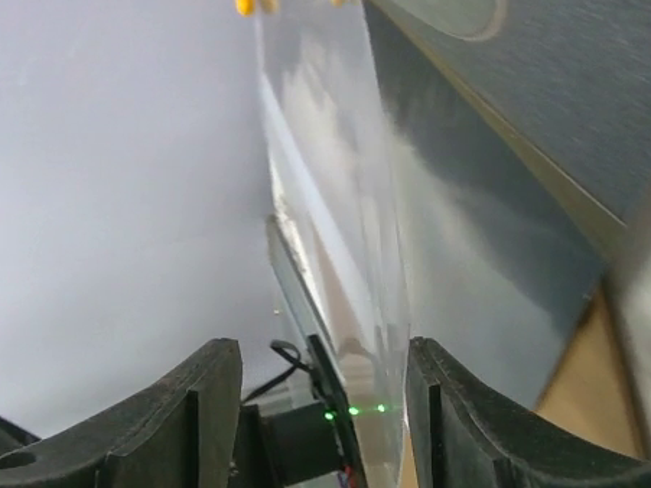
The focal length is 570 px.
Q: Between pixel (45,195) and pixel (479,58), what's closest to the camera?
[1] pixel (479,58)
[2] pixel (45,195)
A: [1]
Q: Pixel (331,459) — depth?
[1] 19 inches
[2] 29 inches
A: [1]
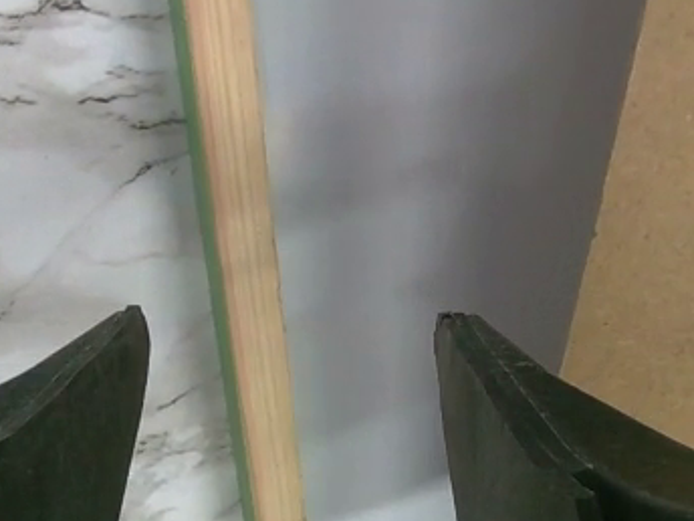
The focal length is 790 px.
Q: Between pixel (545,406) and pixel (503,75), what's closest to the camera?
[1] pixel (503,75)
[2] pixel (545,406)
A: [2]
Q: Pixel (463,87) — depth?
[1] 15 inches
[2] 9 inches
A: [2]
